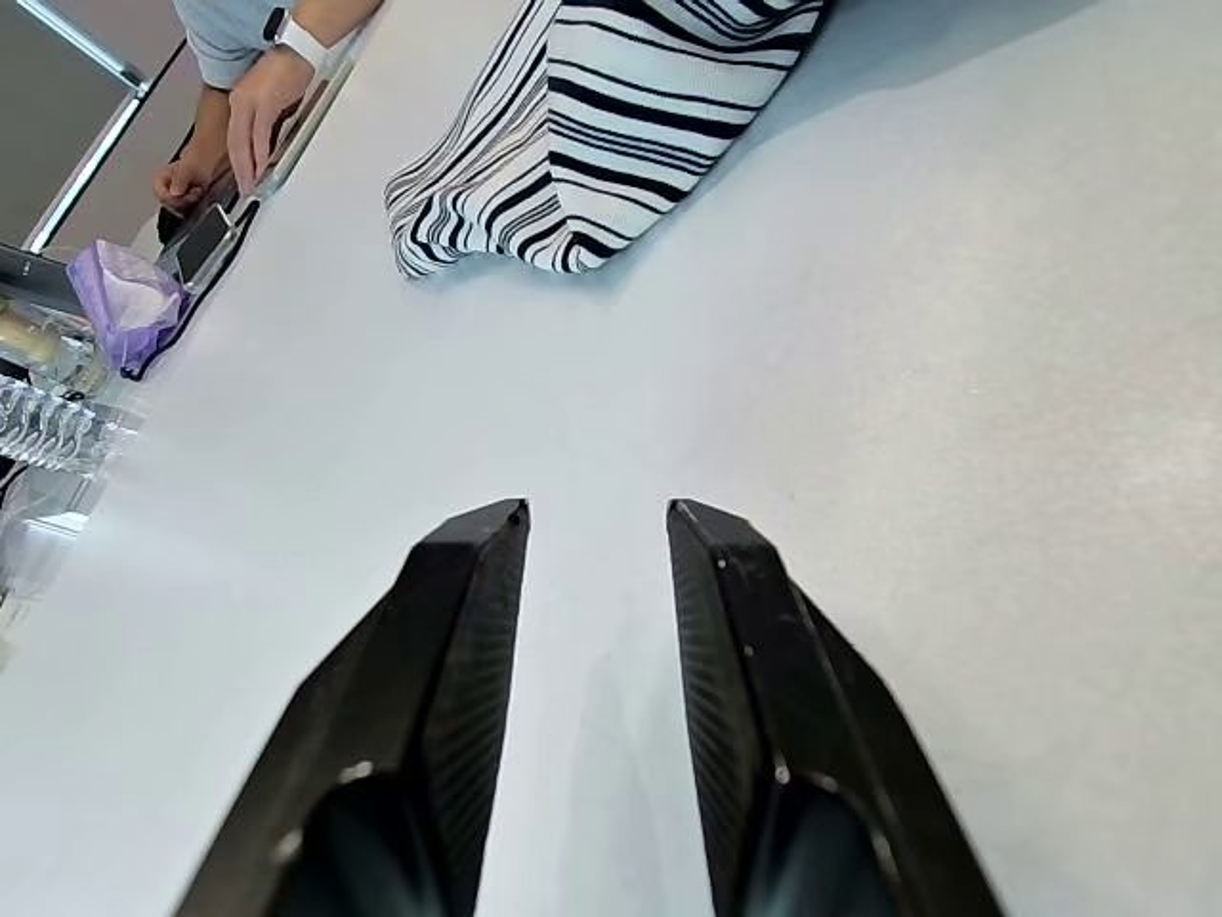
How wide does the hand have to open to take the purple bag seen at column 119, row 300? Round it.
approx. 12cm
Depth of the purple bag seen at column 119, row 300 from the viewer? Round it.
approx. 54cm
